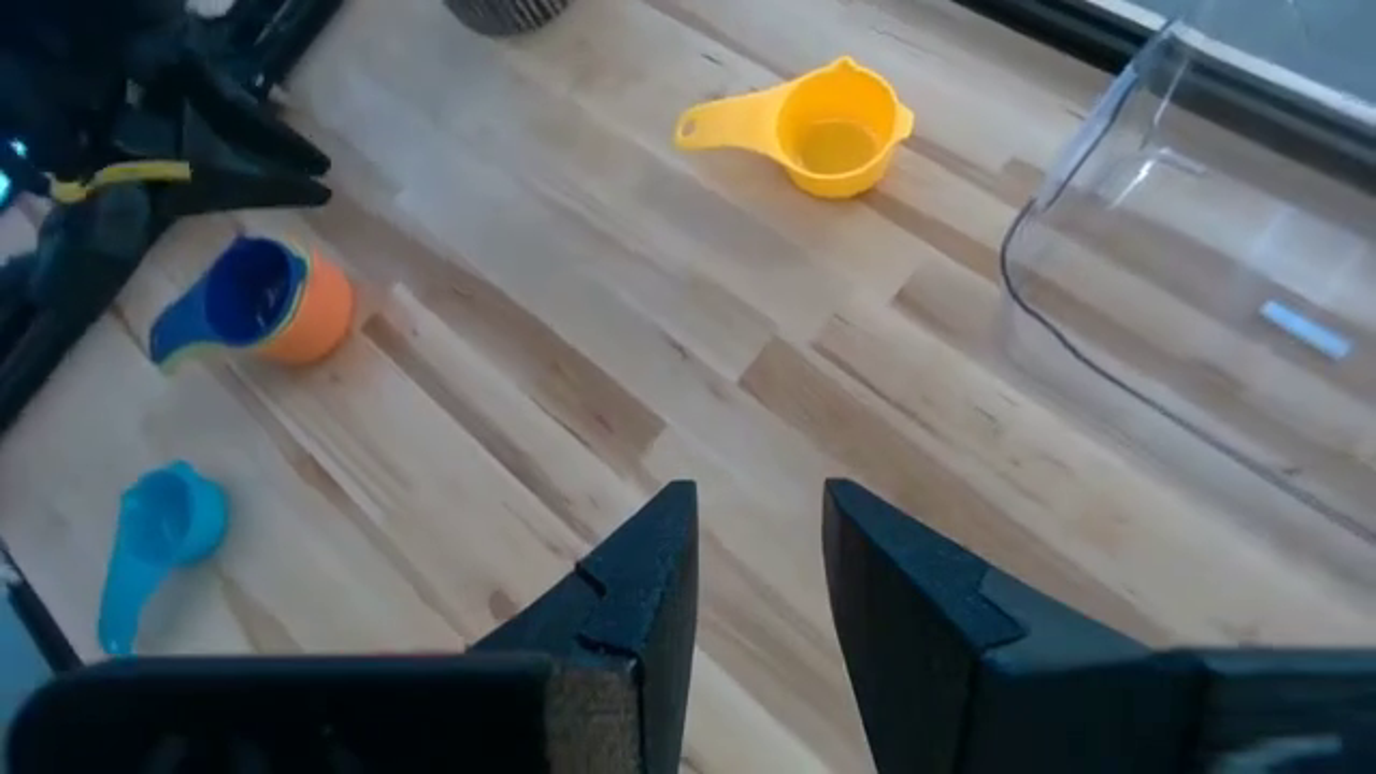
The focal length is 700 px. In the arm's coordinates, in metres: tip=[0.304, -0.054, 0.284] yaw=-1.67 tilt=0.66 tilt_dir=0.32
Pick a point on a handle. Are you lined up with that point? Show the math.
Handle: at (734, 121)
Going straight down, the gripper lands at: (880, 541)
Offset right in the image ≈ -0.069 m
Offset up in the image ≈ 0.244 m
Image right, in the arm's axes = (cos(yaw), sin(yaw)) = (cos(-1.67), sin(-1.67)) = (-0.099, -0.995)
Image up, in the arm's axes = (-sin(yaw), cos(yaw)) = (0.995, -0.099)
Move = offset right × image right + offset up × image up = -0.069 × (-0.099, -0.995) + 0.244 × (0.995, -0.099) = (0.250, 0.044) m
Goal = tip + move = (0.304, -0.054) + (0.250, 0.044) = (0.554, -0.010) m
Distance to move = √(0.250² + 0.044²) = 0.254 m
Lined up (within 0.02 m)? 0.254 ≥ 0.02, so no
